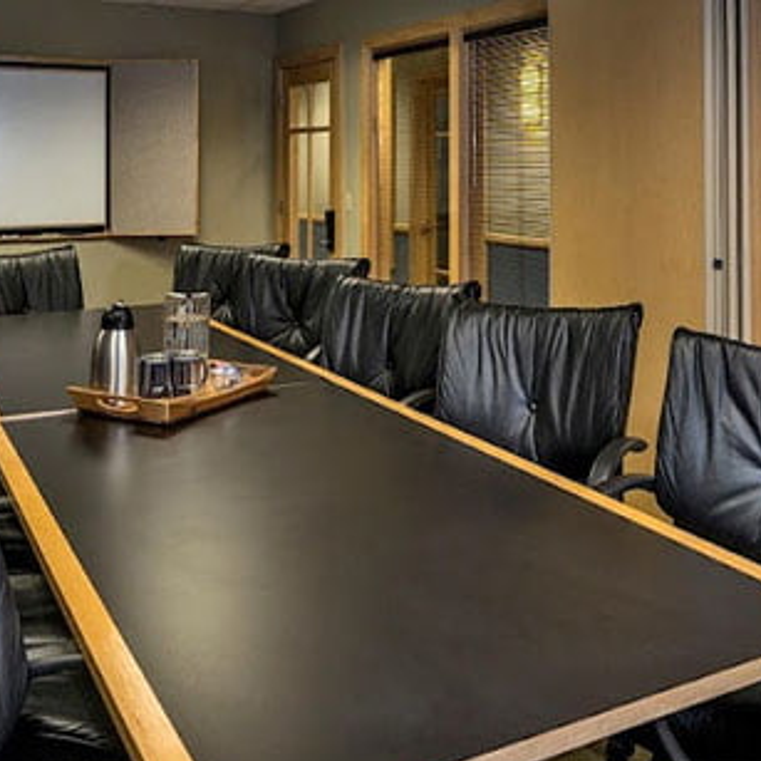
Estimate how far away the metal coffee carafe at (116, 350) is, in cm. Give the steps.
Opposite edges: (117, 302), (114, 396)
True size ~ 25.6 cm
Apparent size = sqrt((117 - 114)**2 + (396 - 302)**2) = 94 px
Focal length ~ 1040 px
Distance from the camera = focal length * true size / apparent size = 1040 * 25.6 / 94 = 283.2 cm
